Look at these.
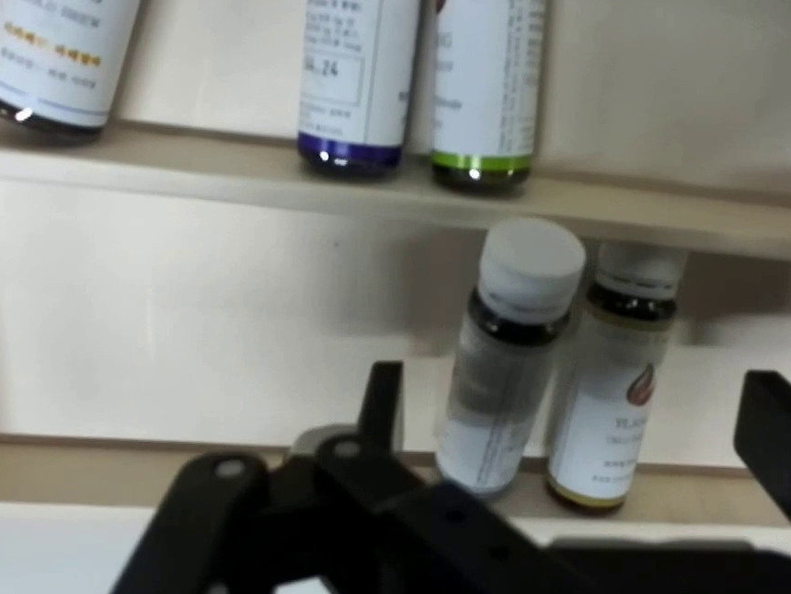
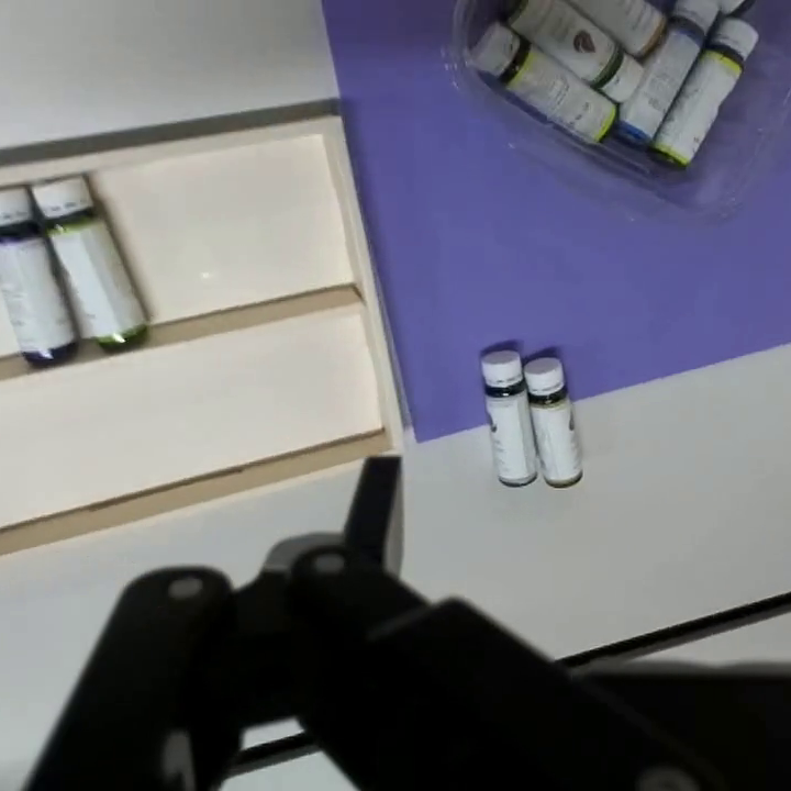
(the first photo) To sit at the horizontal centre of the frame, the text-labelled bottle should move left.
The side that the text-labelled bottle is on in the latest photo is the left.
